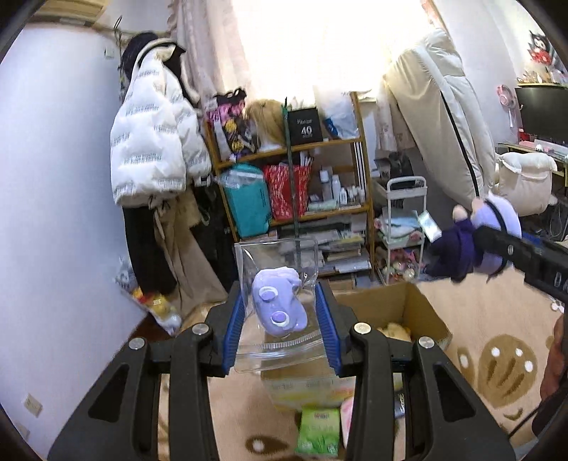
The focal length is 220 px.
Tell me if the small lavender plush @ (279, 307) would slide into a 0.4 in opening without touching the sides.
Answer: no
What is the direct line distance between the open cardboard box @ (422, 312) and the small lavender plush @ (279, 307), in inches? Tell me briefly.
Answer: Estimated: 11.1 in.
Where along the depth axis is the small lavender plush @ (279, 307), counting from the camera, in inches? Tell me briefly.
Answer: Maybe 4.3 in.
